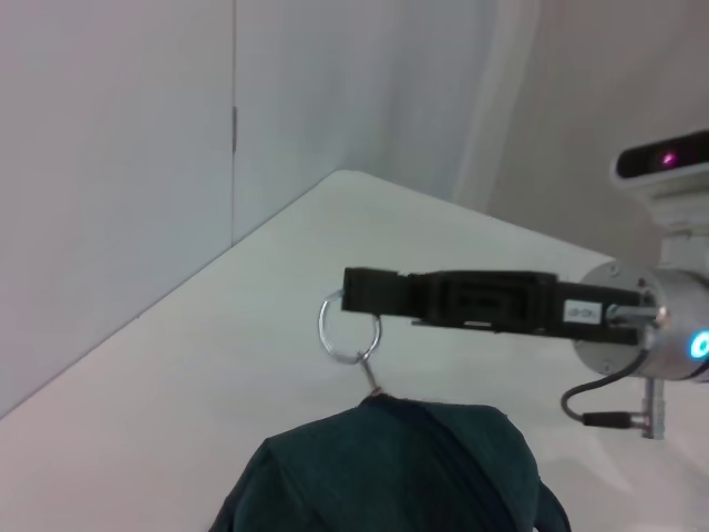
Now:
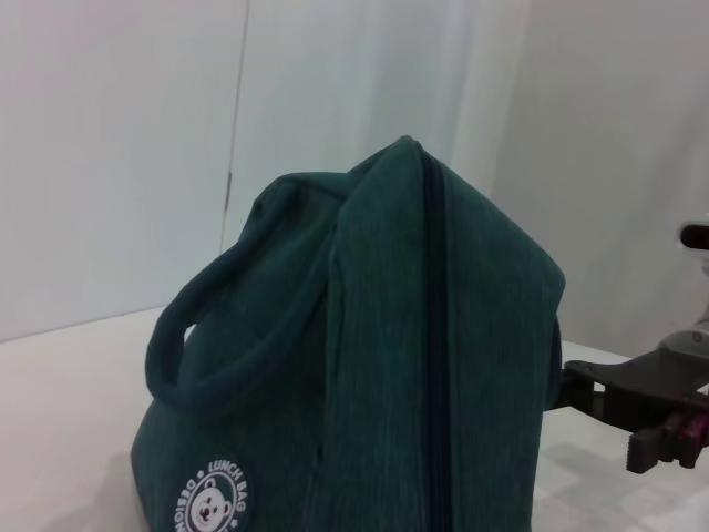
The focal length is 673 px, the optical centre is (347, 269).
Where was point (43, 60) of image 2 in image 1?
out of view
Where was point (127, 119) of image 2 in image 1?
[60, 132]
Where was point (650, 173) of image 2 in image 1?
out of view
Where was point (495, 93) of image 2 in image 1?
out of view
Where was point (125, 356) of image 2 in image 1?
[116, 437]
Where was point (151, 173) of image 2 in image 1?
[109, 179]
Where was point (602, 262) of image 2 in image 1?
[672, 70]
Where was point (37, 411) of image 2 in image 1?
out of view
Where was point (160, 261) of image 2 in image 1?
[142, 263]
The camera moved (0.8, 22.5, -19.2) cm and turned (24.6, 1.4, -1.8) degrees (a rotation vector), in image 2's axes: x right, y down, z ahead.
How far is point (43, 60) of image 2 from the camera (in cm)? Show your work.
Same point in image 1: out of view, so can't triangulate
Depth by eye ≈ 51.9 cm
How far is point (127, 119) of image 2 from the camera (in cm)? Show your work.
Same point in image 1: (60, 132)
Lens distortion: small
Without the rotation = (60, 132) rotated by (-24.6, -1.4, 1.8) degrees = (39, 416)
Shift in y = 416 - 119 = 297 px
Pixels from centre = 416 - 269 = 147 px
Depth = (focal length · move down - pixels from centre · move ahead) / shift = (673 · 22.5 - 147 · (-19.2)) / 297 = (15142.5 - (-2822.4)) / 297 = 17964.9 / 297 = 60.5 cm
